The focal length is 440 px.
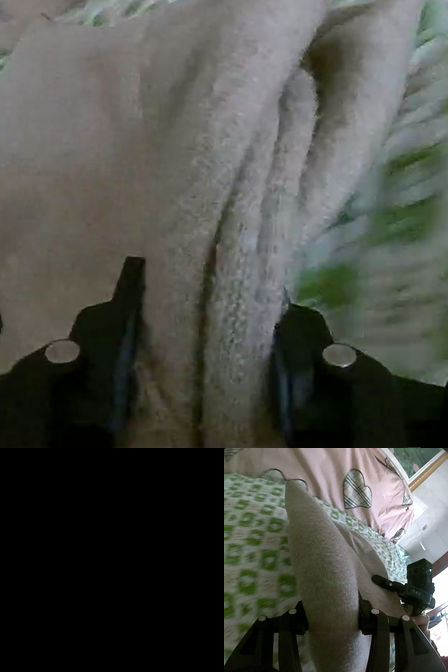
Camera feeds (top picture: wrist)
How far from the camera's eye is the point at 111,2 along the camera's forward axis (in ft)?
1.454

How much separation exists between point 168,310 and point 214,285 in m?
0.012

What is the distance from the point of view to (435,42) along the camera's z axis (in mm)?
181

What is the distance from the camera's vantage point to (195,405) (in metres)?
0.091

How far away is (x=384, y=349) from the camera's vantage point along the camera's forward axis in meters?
0.164

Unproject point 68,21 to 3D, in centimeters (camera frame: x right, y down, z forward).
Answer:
(-21.0, -27.0, 53.0)

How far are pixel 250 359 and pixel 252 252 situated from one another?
23mm

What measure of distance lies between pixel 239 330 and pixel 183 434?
2.6cm

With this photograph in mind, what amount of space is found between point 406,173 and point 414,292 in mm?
55

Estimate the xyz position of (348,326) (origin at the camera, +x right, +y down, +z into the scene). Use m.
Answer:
(0.053, 0.045, 0.183)

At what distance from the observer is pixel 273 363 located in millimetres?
89

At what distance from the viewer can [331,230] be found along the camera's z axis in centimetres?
20.9

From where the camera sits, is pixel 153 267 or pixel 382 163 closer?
pixel 153 267

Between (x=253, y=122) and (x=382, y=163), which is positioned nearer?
(x=253, y=122)

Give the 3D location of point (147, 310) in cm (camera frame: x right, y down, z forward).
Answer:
(-1.7, 2.0, 9.9)

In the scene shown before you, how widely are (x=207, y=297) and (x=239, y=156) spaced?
1.32 inches

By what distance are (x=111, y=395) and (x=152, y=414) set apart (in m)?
0.018

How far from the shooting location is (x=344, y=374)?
7.8 cm

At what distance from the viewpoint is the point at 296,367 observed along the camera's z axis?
3.25 inches

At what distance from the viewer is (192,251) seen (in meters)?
0.100
